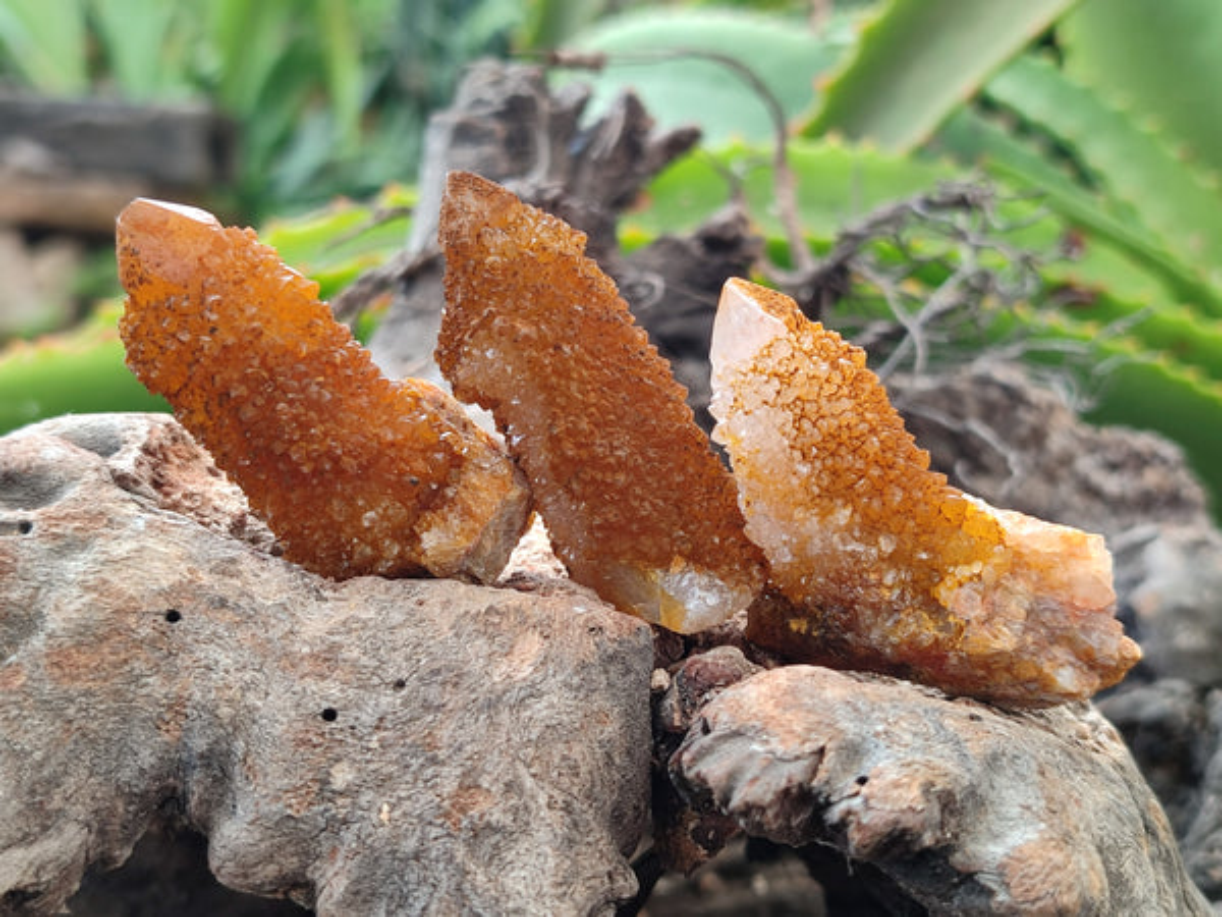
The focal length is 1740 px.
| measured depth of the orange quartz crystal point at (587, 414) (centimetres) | 24.1 |
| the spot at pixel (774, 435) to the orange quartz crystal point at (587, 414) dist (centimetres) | 2.6 |
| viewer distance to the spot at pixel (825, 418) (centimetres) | 23.9 |
